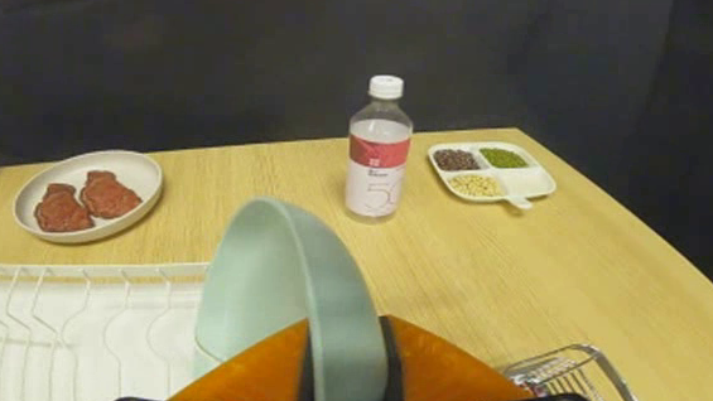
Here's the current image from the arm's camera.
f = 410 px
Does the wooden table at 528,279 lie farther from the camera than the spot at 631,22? no
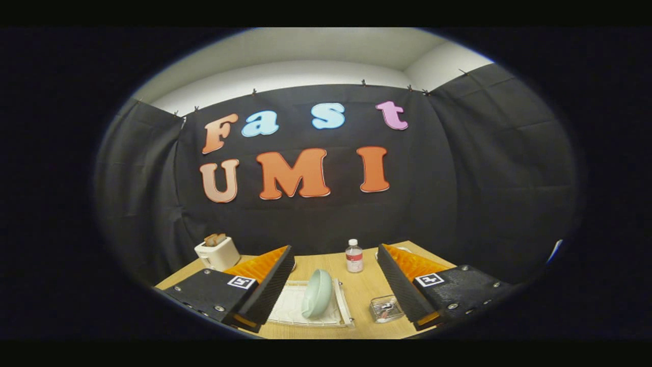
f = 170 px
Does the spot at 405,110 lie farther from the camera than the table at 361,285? yes
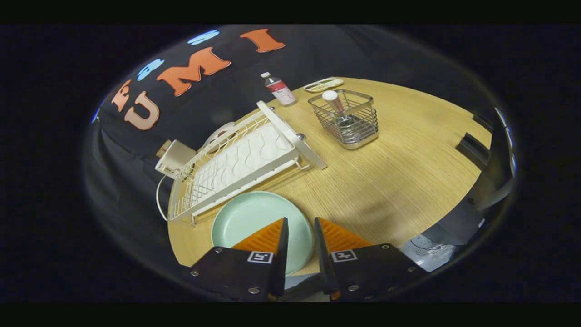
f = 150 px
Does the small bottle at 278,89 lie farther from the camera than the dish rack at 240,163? yes
